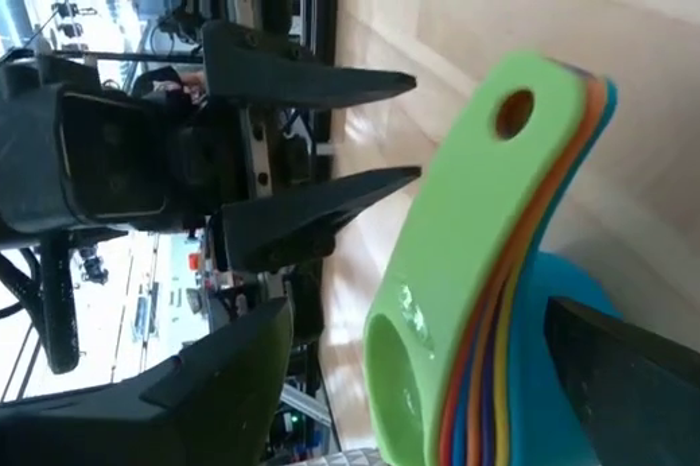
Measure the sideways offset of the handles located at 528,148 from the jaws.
right 0.015 m

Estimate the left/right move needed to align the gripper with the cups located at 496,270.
right 0.010 m

